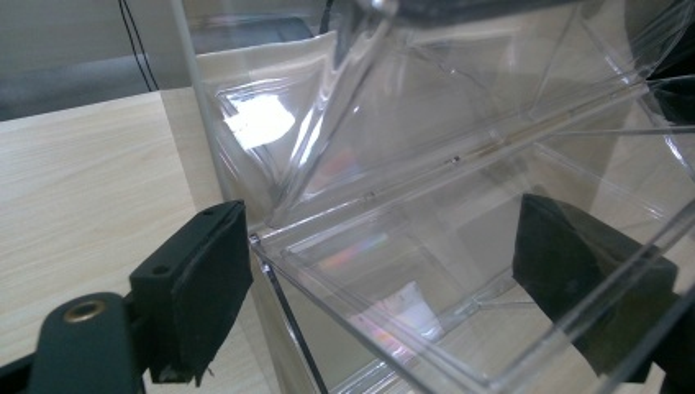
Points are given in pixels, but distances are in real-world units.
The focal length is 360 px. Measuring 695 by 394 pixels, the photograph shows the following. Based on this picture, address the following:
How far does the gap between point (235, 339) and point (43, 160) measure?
238 mm

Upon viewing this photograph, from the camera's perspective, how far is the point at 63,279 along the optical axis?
0.225 m

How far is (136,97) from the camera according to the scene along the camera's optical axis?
0.375m

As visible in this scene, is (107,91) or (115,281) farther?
(107,91)

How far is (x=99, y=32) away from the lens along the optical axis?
1.181 metres

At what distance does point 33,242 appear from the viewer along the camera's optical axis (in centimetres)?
24.1

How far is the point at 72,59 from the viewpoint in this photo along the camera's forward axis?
3.930ft

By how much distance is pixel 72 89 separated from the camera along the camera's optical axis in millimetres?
1251

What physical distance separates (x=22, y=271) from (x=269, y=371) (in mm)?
174

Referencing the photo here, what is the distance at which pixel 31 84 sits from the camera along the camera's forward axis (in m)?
1.207

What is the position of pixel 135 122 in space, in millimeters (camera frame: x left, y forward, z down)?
(207, 344, -73)

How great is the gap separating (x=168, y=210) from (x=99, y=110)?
167mm

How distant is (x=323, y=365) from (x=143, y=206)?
182 millimetres

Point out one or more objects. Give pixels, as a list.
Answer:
- drawer (394, 271)

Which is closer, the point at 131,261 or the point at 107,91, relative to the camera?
the point at 131,261

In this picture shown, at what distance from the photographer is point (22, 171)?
0.285 metres

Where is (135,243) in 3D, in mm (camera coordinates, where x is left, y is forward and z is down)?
(149, 248, 33)

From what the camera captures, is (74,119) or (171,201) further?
(74,119)
